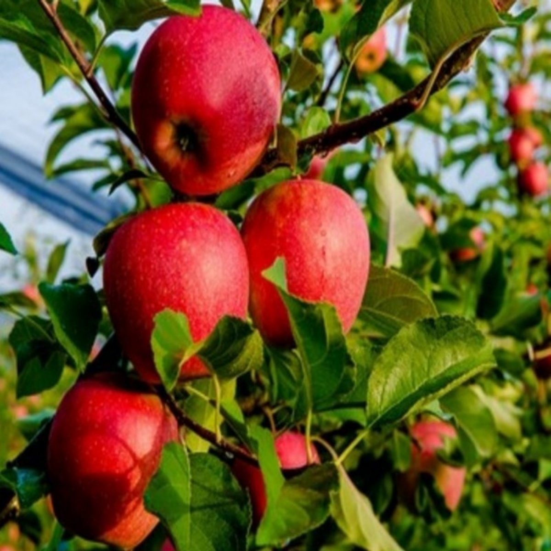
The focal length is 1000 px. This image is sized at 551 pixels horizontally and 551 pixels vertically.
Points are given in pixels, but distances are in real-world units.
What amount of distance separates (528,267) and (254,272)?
141 cm

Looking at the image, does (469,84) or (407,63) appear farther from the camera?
(469,84)

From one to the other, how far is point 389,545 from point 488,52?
2.30m

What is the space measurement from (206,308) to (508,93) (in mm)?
2228

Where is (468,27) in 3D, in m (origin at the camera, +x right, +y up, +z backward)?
(0.13, 0.16, -0.66)

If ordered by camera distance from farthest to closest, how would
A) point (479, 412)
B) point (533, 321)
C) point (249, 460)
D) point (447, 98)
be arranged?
point (447, 98)
point (533, 321)
point (479, 412)
point (249, 460)

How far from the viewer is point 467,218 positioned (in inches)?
65.6

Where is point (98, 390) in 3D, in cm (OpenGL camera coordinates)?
(-13, -8, -71)

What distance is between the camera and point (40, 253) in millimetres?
3938

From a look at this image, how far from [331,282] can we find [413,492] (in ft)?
2.25

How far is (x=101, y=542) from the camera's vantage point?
0.75 meters

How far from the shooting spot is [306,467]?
2.01 ft

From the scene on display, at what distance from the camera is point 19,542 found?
2.04 metres

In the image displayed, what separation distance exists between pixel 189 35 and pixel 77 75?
21.6 inches

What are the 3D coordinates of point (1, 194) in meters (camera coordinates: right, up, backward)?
(-1.61, 0.47, -5.89)

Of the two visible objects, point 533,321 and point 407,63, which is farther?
point 407,63

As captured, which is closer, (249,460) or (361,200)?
(249,460)

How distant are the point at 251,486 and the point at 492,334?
624mm

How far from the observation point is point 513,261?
1.89 m

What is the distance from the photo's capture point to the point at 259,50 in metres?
0.70

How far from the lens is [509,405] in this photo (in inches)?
54.3

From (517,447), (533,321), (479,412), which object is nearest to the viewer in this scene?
(479,412)

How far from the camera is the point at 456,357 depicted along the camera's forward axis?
67cm
